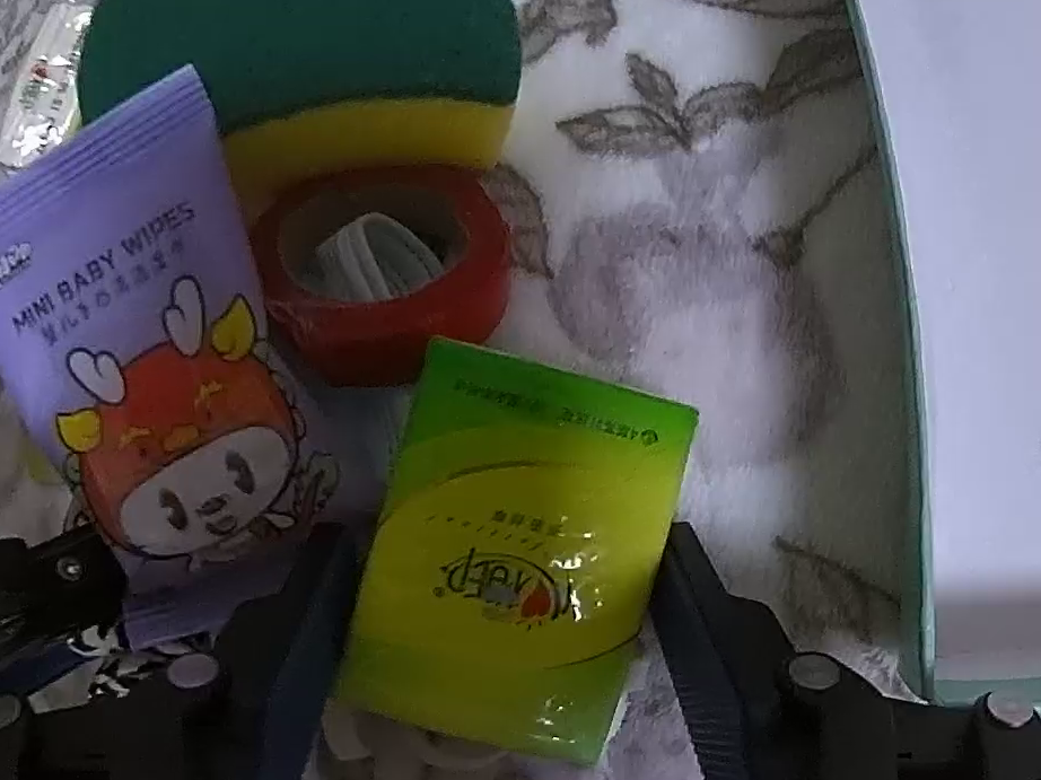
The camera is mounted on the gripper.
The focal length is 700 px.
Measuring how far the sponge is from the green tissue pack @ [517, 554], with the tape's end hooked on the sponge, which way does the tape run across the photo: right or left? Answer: right
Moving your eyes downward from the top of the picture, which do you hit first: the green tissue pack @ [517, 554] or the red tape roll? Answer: the red tape roll
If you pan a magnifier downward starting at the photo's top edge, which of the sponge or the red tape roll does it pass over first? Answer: the sponge
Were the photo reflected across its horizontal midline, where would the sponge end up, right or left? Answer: left
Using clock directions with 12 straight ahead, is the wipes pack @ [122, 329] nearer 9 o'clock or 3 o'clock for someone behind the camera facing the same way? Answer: 9 o'clock
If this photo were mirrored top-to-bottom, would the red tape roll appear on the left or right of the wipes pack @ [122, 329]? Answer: right
